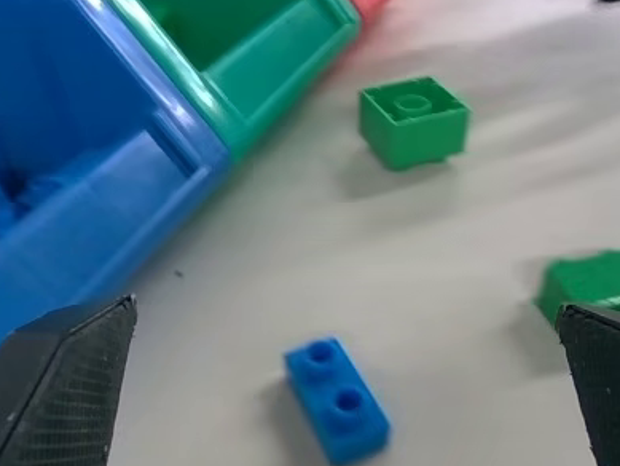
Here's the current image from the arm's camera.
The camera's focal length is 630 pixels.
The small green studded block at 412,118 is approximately 4.2 centimetres in width.
